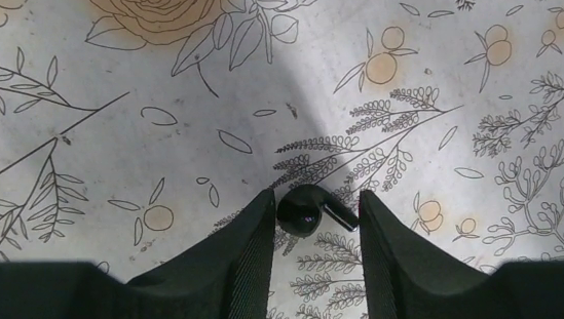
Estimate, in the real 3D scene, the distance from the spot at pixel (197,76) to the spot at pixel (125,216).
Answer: 2.0 in
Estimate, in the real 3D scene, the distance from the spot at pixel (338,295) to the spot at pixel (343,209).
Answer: 1.4 in
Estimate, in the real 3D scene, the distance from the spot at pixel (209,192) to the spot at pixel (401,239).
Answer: 2.9 in
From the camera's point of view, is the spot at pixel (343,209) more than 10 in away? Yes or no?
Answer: no
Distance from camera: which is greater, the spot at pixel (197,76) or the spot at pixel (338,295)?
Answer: the spot at pixel (338,295)
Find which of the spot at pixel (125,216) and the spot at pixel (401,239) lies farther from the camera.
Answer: the spot at pixel (125,216)
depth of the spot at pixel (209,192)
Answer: 5.9 in
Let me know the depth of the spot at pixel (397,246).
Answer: 3.6 in
